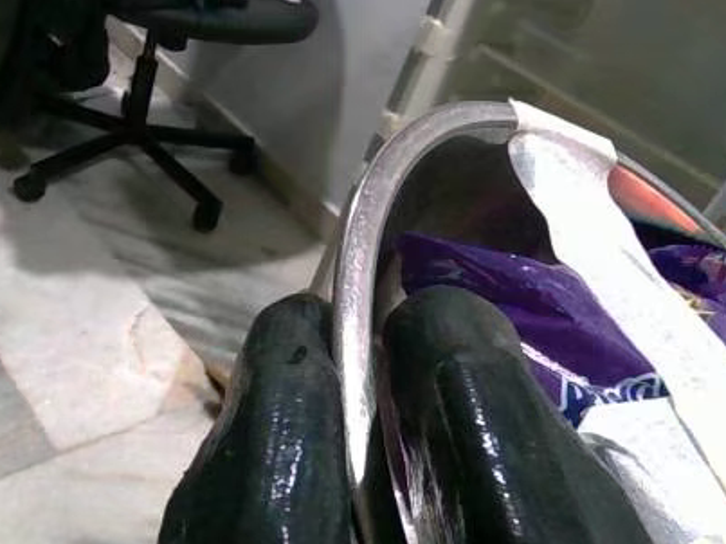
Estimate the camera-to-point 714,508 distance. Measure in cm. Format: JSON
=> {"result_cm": 10.5}
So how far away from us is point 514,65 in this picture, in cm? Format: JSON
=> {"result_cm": 91.0}
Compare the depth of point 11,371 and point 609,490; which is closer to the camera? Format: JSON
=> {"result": "point 609,490"}
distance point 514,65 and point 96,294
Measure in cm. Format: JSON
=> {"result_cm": 79.7}
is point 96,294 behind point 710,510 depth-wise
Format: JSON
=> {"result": true}
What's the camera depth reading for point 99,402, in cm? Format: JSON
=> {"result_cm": 107.4}
